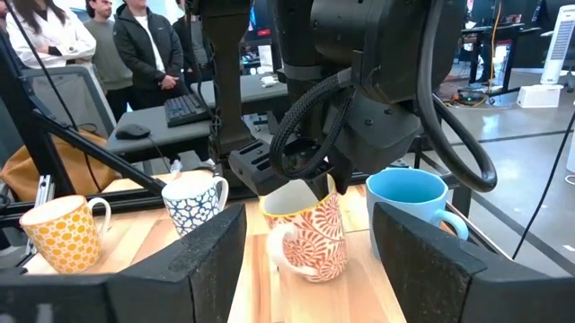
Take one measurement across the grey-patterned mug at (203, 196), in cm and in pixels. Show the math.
True size ≈ 10.8 cm
Edge pixels: (169, 212), (228, 186)
Size in pixels = √((228 − 169)² + (212 − 186)²) = 64 px
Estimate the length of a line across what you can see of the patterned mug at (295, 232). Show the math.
True size ≈ 8.5 cm
Edge pixels: (267, 237), (342, 225)
Size in pixels = √((342 − 267)² + (237 − 225)²) = 76 px
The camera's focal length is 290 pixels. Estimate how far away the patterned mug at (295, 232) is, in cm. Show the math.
Depth = focal length × true size / size in pixels = 290 × 8.5 / 76 = 32.4 cm
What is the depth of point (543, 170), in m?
2.22
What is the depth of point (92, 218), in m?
0.47
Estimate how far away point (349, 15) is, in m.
0.16
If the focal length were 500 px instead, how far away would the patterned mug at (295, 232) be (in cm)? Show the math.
Depth = focal length × true size / size in pixels = 500 × 8.5 / 76 = 55.9 cm
